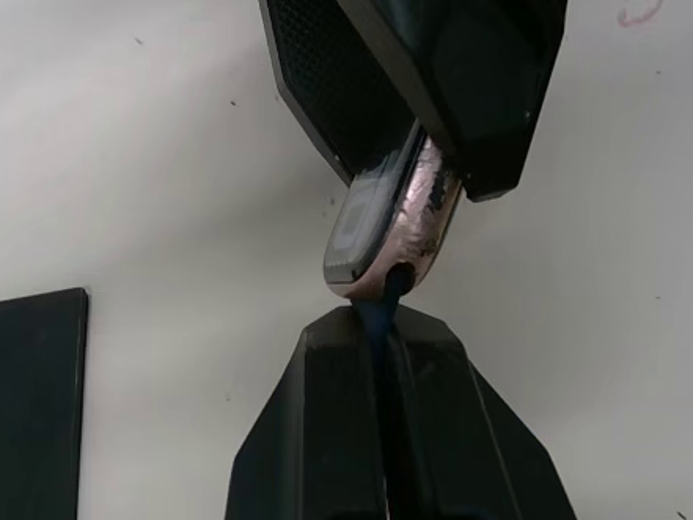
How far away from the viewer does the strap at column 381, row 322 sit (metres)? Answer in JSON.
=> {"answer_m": 0.084}
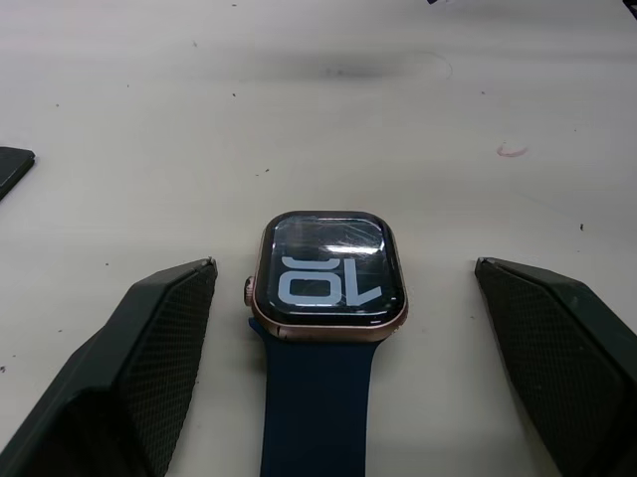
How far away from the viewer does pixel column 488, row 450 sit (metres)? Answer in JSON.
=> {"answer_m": 0.082}
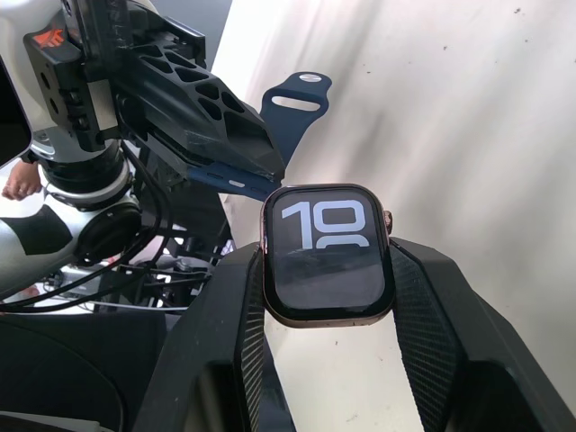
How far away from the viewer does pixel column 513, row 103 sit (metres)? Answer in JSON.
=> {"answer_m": 0.126}
